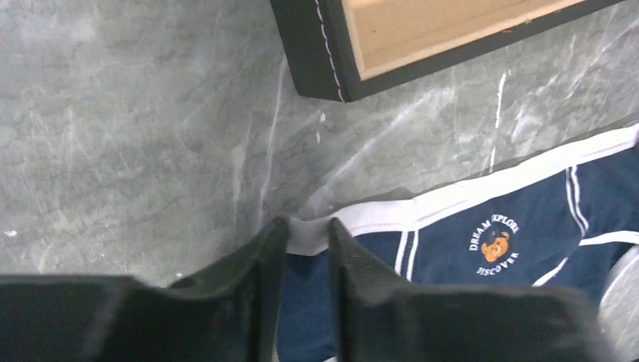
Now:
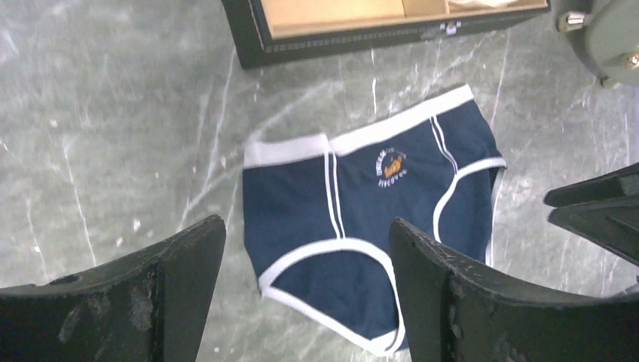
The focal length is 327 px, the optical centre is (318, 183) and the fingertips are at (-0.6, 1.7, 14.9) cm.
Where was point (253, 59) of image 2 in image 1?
[319, 92]
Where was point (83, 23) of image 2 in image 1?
[17, 56]
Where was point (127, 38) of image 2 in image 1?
[100, 72]
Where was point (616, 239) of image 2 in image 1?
out of view
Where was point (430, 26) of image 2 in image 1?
out of view
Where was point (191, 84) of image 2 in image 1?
[217, 133]
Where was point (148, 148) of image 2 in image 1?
[162, 242]
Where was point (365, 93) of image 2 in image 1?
[487, 100]
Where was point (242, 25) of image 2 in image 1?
[303, 41]
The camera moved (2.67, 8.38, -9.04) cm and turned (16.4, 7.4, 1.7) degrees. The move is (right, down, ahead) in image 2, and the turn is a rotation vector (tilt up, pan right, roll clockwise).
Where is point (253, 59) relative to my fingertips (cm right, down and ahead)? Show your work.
In image 1: (319, 92)
Lens distortion: small
Without the rotation = (319, 92) rotated by (-16.4, -7.4, -1.7) degrees = (276, 188)
Parallax in y = 188 - 59 = 129 px
Pixels from centre = 188 - 183 = 5 px
Depth = (focal length · move down - pixels from centre · move ahead) / parallax = (327 · 8.38 - 5 · (-9.04)) / 129 = (2740.26 - (-45.2)) / 129 = 2785.46 / 129 = 21.6 cm
Right of the camera = (x - centre x) · depth / focal length = (253 - 318) · 21.6 / 327 = -4.3 cm
Down from the camera = (y - centre y) · depth / focal length = (59 - 183) · 21.6 / 327 = -8.2 cm
Offset = (right, down, depth) - fingertips = (-4.3, -8.2, 21.6) - (-0.6, 1.7, 14.9) = (-3.7, -9.9, 6.7) cm
Between the fingers? no
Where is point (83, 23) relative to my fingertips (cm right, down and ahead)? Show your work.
In image 1: (17, 56)
Lens distortion: small
Without the rotation = (17, 56) rotated by (-16.4, -7.4, -1.7) degrees = (-49, 155)
Parallax in x = -49 - 83 = -132 px
Pixels from centre = -49 - 318 = -367 px
Depth = (focal length · move right - pixels from centre · move ahead) / parallax = (327 · 2.67 - (-367) · (-9.04)) / (-132) = (873.09 - 3317.68) / (-132) = -2444.59 / (-132) = 18.5 cm
Right of the camera ≈ -13.5 cm
Down from the camera ≈ -9.2 cm
Offset = (right, down, depth) - fingertips = (-13.5, -9.2, 18.5) - (-0.6, 1.7, 14.9) = (-12.9, -10.9, 3.6) cm
Between the fingers? no
